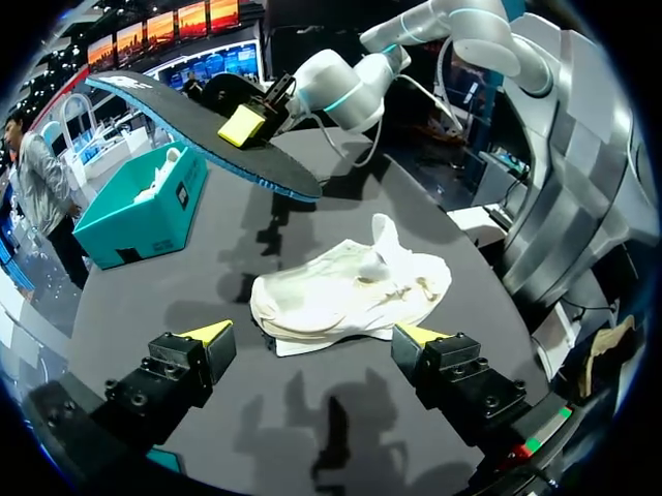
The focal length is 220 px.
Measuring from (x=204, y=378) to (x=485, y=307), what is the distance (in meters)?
0.415

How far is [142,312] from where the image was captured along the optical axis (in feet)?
0.959

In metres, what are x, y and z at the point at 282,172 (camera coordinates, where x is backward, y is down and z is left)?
(-0.162, -0.059, 0.032)

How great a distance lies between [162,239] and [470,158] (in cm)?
273.9

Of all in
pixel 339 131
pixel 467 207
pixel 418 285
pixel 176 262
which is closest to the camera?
pixel 418 285

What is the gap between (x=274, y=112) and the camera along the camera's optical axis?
0.200 m

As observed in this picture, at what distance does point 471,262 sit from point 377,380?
0.298m

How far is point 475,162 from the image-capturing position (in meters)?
1.891

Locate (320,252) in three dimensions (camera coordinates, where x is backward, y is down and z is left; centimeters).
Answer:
(-39.5, 0.9, 0.7)

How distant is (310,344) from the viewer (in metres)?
0.261

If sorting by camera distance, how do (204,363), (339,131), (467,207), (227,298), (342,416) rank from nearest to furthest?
(204,363) → (342,416) → (227,298) → (339,131) → (467,207)

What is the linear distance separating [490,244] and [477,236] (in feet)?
0.237

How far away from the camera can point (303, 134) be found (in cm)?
82.5

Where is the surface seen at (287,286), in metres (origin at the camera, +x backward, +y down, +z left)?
(-0.238, 0.044, 0.041)

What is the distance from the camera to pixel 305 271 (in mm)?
258

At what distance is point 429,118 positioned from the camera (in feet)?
9.244

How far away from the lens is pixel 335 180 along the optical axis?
0.563m

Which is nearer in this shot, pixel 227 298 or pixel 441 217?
pixel 227 298

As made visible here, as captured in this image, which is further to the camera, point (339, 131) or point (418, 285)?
point (339, 131)

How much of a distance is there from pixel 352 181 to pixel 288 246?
272mm

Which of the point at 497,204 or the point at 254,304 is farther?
the point at 497,204

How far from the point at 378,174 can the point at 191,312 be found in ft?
1.863

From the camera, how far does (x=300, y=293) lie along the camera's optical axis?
0.243 m
